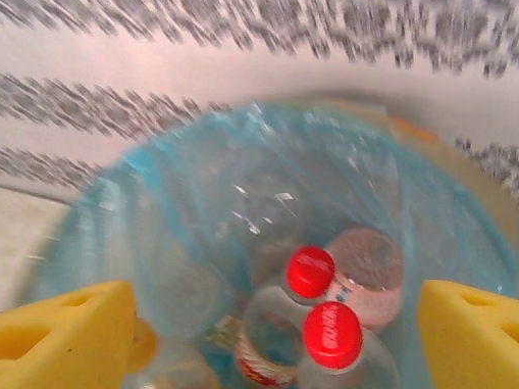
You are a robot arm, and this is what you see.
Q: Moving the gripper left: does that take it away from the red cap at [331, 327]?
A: yes
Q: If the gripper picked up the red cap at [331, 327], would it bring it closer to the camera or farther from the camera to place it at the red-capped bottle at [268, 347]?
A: farther
